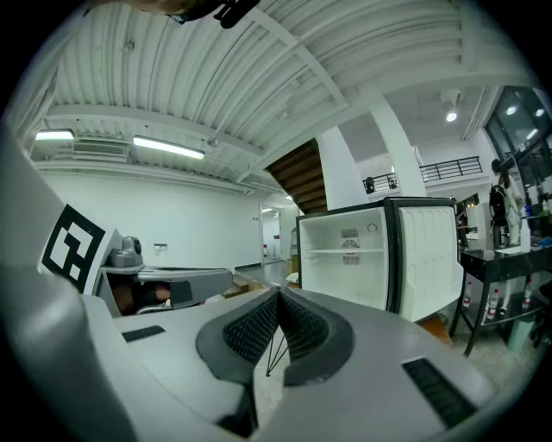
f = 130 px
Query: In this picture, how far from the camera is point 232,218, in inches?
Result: The depth is 192.9 in.
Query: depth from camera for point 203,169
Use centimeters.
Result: Somewhere near 391.3 cm.
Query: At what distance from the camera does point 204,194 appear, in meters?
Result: I'd estimate 4.257 m.
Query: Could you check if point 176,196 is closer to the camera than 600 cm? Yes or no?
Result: Yes.
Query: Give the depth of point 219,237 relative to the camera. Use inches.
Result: I'd estimate 177.3 in.
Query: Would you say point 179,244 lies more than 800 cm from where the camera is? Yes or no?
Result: No.
